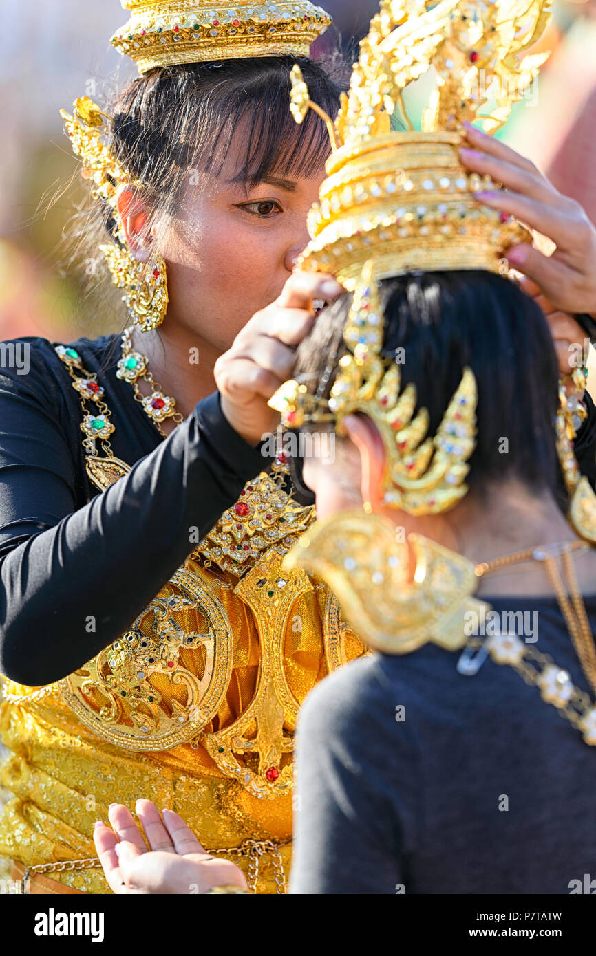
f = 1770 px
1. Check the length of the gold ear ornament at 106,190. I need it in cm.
about 21.4 cm
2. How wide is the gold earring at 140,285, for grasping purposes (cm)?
about 4.2 cm
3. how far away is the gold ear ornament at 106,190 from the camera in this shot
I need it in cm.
about 158.0 cm
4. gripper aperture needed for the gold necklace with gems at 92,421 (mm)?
about 25 mm
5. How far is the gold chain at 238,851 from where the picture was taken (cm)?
about 147.2 cm
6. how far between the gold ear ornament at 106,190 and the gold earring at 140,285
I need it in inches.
about 4.1 in
